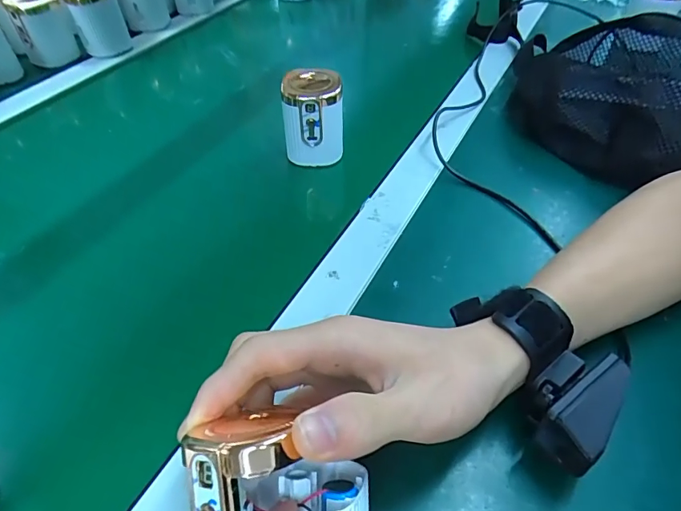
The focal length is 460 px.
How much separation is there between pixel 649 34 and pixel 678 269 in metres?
0.28

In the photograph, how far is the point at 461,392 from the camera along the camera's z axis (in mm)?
196

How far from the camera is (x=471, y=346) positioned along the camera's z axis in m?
0.22

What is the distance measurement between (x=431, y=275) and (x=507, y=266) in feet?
0.20

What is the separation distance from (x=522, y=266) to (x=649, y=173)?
6.01 inches

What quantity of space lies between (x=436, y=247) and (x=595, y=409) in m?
0.17

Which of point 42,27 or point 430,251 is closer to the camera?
point 430,251

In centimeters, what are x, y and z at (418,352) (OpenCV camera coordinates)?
(3.5, 4.4, 20.6)

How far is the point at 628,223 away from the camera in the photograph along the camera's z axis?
0.29 metres

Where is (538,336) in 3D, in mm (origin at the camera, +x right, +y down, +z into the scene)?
(102, 42, 235)

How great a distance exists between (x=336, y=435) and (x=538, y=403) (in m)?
0.13

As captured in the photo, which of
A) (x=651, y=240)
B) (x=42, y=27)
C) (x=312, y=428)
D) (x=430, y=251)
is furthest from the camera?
(x=42, y=27)

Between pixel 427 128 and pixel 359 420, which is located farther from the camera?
pixel 427 128

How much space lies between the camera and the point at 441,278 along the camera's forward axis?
33.9 cm

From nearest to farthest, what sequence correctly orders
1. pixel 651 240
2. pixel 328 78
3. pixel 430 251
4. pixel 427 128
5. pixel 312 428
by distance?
pixel 312 428
pixel 651 240
pixel 430 251
pixel 328 78
pixel 427 128

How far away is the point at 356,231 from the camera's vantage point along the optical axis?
1.223 ft

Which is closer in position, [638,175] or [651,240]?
[651,240]

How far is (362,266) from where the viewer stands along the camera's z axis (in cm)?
34.8

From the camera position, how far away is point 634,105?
410 millimetres

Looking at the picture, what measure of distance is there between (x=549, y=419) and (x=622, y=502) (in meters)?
0.07

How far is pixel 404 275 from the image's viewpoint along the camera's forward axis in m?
0.34

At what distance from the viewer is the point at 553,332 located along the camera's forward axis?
0.785 ft

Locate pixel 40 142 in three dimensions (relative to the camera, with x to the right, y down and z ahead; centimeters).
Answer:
(-39.7, -15.0, 60.2)
